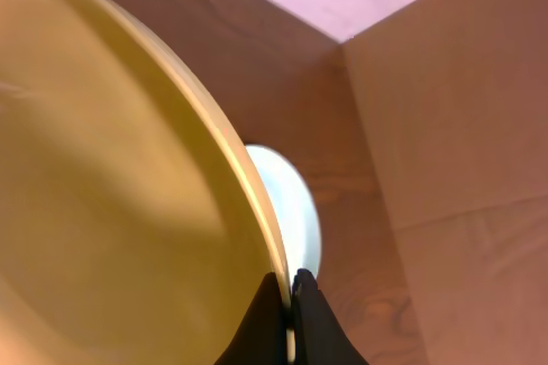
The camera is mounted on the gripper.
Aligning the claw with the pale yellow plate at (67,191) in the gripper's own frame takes 70mm to the left and 14mm up.
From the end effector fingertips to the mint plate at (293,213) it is 373mm.
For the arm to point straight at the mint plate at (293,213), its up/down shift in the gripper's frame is 177mm down.
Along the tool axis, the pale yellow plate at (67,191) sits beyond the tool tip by 34mm.
